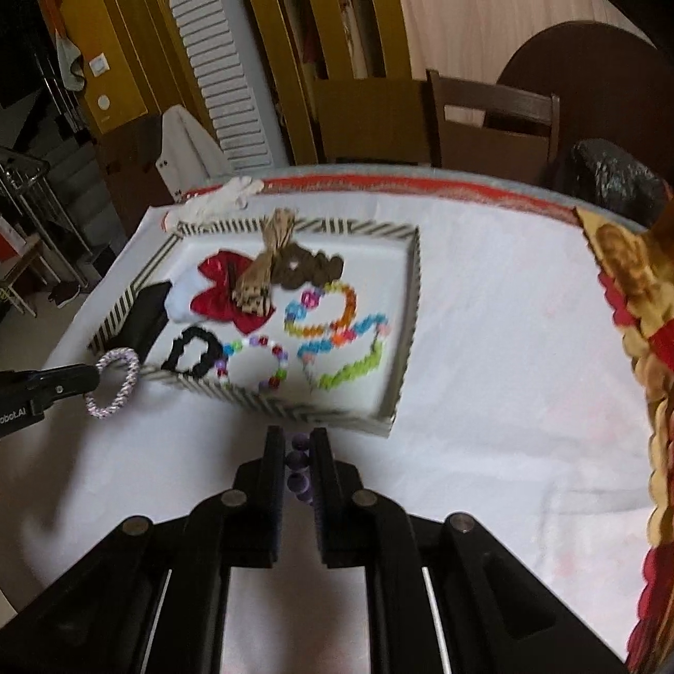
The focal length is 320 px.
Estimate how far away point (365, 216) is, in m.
0.40
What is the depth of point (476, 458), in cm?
19.9
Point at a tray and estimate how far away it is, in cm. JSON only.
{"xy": [382, 253], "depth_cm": 33.9}
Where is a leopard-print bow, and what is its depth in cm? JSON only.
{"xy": [252, 291], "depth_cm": 29.8}
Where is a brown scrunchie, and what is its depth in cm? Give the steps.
Position in the image: (295, 265)
Opposite edges: (274, 261), (337, 279)
Size in pixels = √((337 − 274)² + (279 − 261)²) = 66 px
Actual size ≈ 6.8 cm
Distance from the camera = focal length × actual size / size in pixels = 320 × 6.8 / 66 = 33.0 cm
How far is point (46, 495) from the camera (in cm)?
25.0
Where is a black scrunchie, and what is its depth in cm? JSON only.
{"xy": [192, 333], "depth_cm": 31.9}
